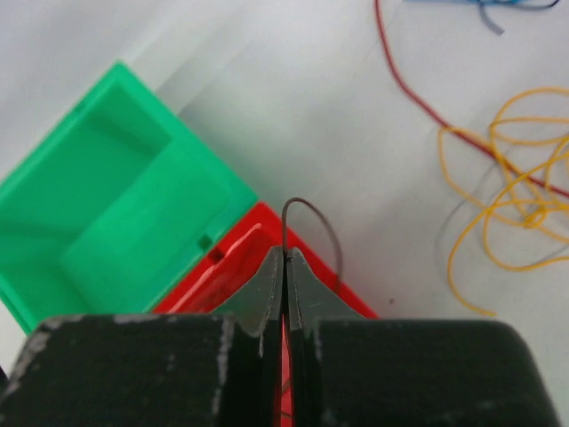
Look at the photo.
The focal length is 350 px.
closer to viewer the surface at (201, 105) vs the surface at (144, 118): The surface at (144, 118)
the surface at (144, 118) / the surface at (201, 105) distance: 5.8 cm
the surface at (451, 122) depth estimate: 23.8 cm
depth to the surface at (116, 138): 22.6 cm
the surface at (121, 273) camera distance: 25.9 cm
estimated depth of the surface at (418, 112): 24.3 cm
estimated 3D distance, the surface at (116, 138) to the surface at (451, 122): 22.6 cm
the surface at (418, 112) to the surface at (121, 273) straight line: 24.6 cm
